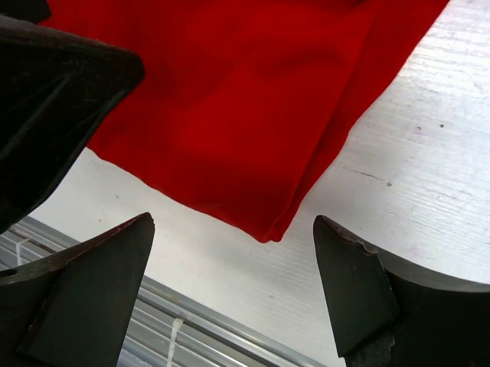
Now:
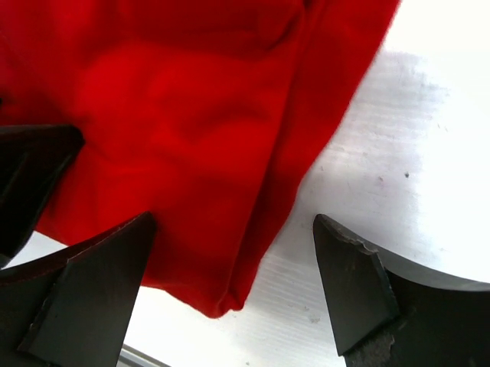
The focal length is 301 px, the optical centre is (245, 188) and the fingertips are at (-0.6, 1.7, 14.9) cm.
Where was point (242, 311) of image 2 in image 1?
[279, 243]
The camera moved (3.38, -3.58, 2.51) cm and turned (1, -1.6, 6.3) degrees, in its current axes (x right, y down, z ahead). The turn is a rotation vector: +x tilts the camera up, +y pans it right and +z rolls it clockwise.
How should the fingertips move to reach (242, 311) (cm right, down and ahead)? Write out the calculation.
Match in image 1: (279, 243)
Lens distortion: small
Corrected for the turn = (279, 243) rotated by (-1, 1.6, -6.3) degrees = (294, 244)
Shift in y = 244 − 311 = -67 px
Pixels from centre = 244 − 188 = 56 px
Depth = (focal length × move down − pixels from centre × move ahead) / shift = (301 × (-3.58) − 56 × 2.51) / (-67) = (-1077.58 − 140.56) / (-67) = -1218.14 / (-67) = 18.2 cm
Right of the camera = (x − centre x) × depth / focal length = (242 − 245) × 18.2 / 301 = -0.2 cm
Down from the camera = (y − centre y) × depth / focal length = (311 − 188) × 18.2 / 301 = 7.4 cm
From the fingertips = (right, down, depth) − fingertips = (-0.2, 7.4, 18.2) − (-0.6, 1.7, 14.9) = (0.4, 5.7, 3.3) cm
Between the fingers? no
